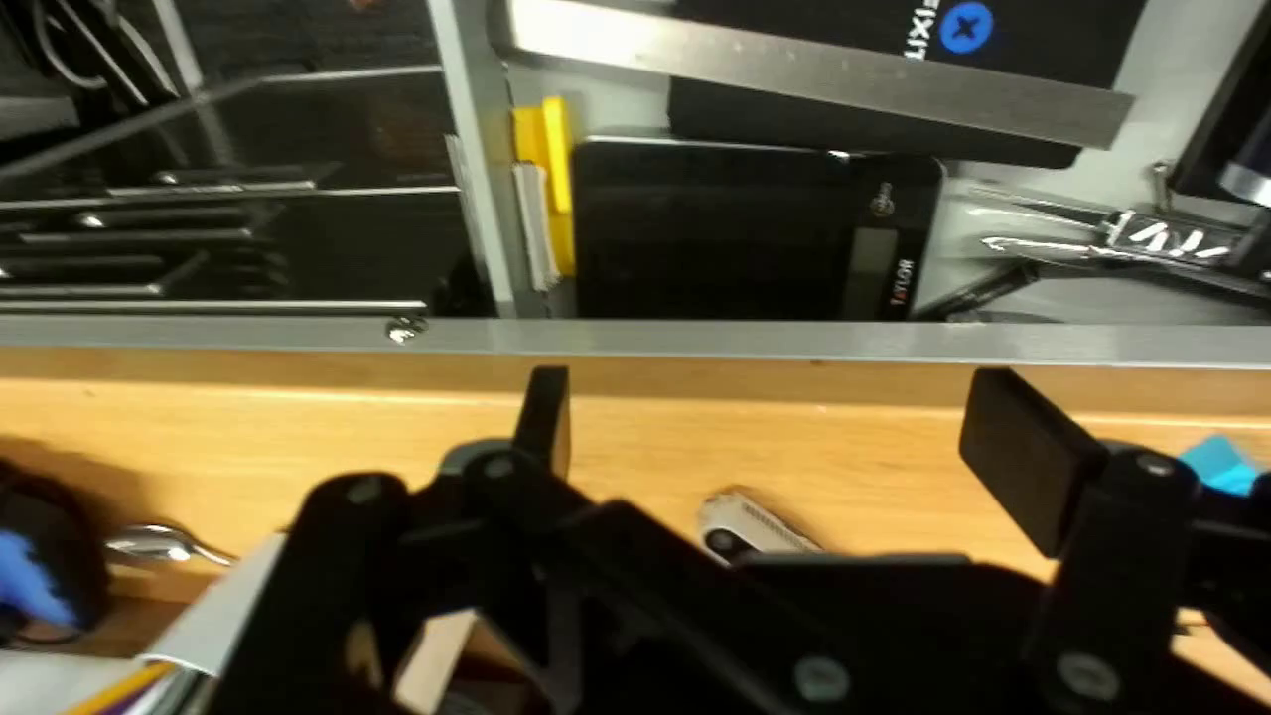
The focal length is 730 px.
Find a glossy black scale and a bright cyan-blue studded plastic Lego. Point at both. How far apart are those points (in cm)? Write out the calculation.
Glossy black scale: at (715, 227), depth: about 40.6 cm
Bright cyan-blue studded plastic Lego: at (1218, 463), depth: about 29.6 cm
Difference in the image plane: about 22.5 cm
Depth difference = 40.6 - 29.6 = 11.0 cm
Distance = sqrt(difference in the image plane^2 + depth difference^2) = sqrt(22.5^2 + 11.0^2) = 25.0 cm
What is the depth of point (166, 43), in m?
1.244
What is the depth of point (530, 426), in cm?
12.8
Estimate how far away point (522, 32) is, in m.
0.372
